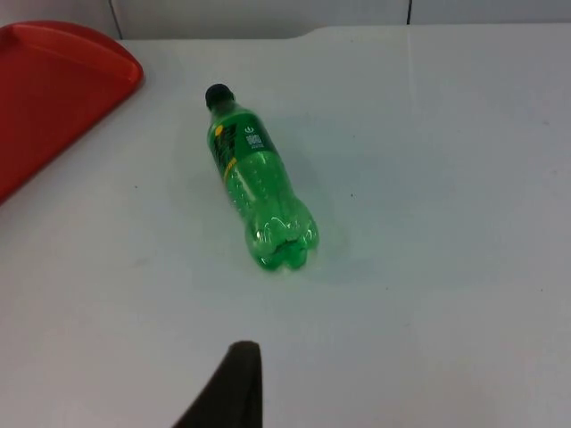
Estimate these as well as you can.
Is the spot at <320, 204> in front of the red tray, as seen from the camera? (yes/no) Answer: Yes
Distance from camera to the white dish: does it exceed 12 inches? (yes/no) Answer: The camera can't see the white dish from here.
